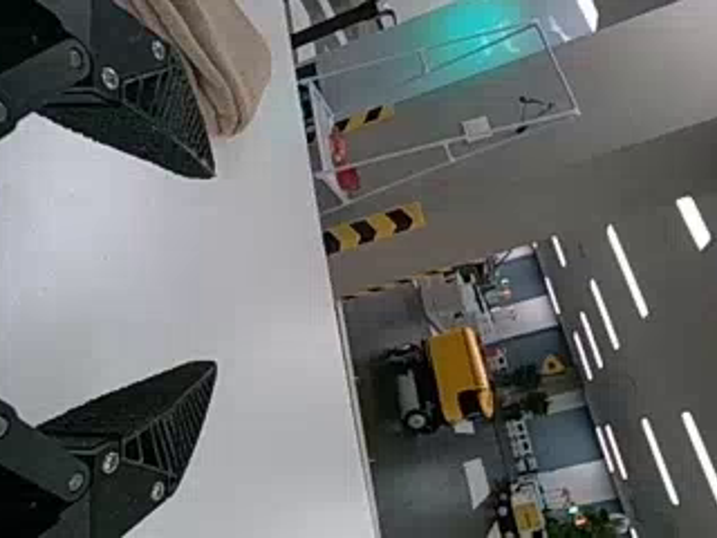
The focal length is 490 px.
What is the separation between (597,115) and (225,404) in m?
2.290

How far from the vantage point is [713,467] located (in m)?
4.954

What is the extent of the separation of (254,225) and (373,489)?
2850 millimetres

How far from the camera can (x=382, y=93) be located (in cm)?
262.2

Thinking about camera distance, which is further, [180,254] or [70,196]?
[180,254]

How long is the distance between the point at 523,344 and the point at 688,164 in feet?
34.266

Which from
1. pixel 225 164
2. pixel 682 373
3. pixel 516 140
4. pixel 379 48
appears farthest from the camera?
pixel 682 373

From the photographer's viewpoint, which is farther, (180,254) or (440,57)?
(440,57)

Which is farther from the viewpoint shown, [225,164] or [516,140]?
[516,140]

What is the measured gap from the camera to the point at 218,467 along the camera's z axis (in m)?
0.376

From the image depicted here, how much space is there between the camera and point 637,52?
2188 mm

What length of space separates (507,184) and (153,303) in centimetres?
208.5

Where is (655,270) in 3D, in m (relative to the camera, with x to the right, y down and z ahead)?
(3.224, 0.012, 5.034)

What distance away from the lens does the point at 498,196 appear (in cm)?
229.0

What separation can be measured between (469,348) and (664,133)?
8.043 ft

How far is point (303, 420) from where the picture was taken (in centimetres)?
52.6

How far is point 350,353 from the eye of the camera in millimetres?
3381

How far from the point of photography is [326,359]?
62.8cm

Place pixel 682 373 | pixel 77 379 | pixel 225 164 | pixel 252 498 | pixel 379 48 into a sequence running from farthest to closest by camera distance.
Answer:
1. pixel 682 373
2. pixel 379 48
3. pixel 225 164
4. pixel 252 498
5. pixel 77 379

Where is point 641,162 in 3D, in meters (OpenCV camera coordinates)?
(1.351, -0.509, 2.211)

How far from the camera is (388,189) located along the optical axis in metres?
2.419

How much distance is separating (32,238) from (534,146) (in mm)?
2258

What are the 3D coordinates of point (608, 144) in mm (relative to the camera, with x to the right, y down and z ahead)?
(1126, -562, 2104)
